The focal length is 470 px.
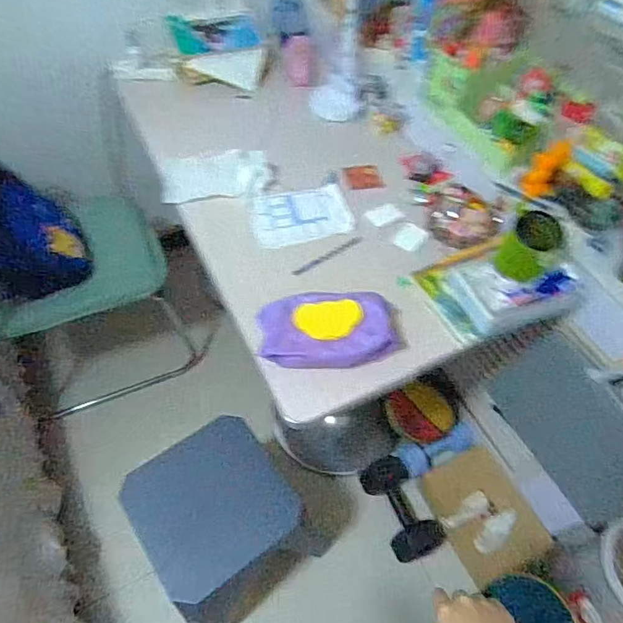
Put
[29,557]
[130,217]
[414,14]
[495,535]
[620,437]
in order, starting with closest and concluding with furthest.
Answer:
[620,437]
[29,557]
[414,14]
[495,535]
[130,217]

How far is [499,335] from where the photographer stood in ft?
3.776

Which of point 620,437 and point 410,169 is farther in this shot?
point 410,169

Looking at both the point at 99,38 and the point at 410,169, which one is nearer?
the point at 410,169

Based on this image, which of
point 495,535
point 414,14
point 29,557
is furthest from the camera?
point 495,535

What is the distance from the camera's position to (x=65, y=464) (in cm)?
147.2

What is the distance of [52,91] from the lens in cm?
130.1

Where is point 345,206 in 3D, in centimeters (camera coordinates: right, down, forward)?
(7.7, -22.8, 104.2)

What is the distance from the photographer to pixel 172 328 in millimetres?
1582

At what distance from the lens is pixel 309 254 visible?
3.169ft

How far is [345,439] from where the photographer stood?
146.4 centimetres

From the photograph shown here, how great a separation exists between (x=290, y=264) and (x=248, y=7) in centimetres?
89.2

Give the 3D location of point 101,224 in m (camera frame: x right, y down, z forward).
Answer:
(-0.589, -0.242, 1.365)

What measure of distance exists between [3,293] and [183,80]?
0.696m

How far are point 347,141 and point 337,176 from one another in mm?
208

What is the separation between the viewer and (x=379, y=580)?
1.304 meters

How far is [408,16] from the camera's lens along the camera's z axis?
1.147m

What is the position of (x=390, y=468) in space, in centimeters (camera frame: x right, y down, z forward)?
(24.3, 47.9, 141.0)

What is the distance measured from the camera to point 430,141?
3.666ft

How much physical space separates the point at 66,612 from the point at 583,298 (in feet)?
4.207

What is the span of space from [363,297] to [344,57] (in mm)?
732

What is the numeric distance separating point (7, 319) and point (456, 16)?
125.3cm

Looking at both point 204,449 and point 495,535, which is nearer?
point 204,449
